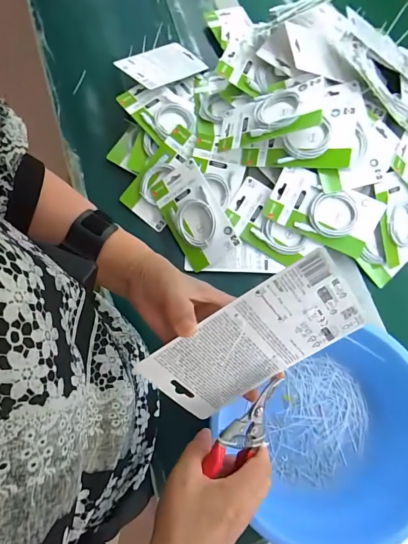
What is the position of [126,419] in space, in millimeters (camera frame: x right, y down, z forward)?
(-65, 124, 296)

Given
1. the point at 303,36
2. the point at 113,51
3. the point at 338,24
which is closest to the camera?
the point at 303,36

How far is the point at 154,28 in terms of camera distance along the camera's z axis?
83.6 centimetres

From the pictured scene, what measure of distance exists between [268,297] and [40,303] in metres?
0.160

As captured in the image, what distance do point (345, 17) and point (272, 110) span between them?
27.9 cm

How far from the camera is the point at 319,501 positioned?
530mm

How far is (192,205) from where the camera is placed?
617mm

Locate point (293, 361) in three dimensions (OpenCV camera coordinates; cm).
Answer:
(8.2, 8.1, 32.1)

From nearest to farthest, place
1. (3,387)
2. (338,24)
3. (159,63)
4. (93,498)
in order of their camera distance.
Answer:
(3,387)
(93,498)
(338,24)
(159,63)

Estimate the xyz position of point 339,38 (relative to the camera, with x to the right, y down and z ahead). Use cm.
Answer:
(25.7, -44.5, 67.1)

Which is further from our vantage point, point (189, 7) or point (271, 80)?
point (189, 7)

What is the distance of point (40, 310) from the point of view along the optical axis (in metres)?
0.203

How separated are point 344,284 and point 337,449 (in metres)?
0.411

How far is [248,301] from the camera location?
273 mm

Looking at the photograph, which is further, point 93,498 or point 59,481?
point 93,498

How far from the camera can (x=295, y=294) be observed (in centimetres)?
27.6

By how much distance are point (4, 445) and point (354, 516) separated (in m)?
0.498

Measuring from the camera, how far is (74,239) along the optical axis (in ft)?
1.110

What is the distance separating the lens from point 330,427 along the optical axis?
57.4 cm

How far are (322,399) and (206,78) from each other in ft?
2.221

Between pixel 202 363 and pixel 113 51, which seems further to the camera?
pixel 113 51

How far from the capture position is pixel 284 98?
23.34 inches

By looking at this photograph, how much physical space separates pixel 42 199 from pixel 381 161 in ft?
1.816
